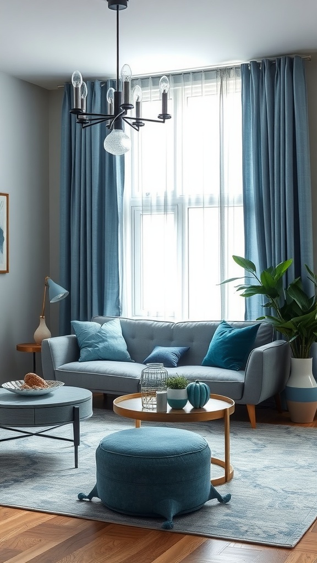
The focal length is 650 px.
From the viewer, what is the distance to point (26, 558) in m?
2.60

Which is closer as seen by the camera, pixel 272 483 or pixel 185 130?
pixel 272 483

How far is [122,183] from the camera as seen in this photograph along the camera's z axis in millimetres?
6086

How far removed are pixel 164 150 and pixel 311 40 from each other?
1614 mm

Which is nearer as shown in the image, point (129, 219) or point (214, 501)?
point (214, 501)

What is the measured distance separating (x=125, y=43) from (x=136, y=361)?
2.64 metres

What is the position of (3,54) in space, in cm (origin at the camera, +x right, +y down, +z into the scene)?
(-129, -189, 537)

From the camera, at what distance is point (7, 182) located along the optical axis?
5.94 m

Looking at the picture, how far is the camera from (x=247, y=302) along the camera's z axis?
5.57 m

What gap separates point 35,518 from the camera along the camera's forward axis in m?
3.03

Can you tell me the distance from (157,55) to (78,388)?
9.42 ft

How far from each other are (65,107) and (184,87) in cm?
120

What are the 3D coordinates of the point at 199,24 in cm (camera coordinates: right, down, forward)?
(30, -186, 466)

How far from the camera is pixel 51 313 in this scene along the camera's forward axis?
651 cm

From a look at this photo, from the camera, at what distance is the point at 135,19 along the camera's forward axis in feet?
14.9

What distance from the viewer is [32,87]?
6.28 metres

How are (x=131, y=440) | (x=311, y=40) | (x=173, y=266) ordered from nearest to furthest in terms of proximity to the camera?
(x=131, y=440) < (x=311, y=40) < (x=173, y=266)

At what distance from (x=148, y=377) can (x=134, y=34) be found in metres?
2.71

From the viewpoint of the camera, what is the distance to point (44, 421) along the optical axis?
148 inches

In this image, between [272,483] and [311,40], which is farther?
[311,40]

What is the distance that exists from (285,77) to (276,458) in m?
3.13

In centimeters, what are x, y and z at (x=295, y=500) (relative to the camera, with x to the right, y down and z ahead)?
(68, 109, 322)

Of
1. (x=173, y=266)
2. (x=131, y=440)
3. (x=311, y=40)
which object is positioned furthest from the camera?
(x=173, y=266)
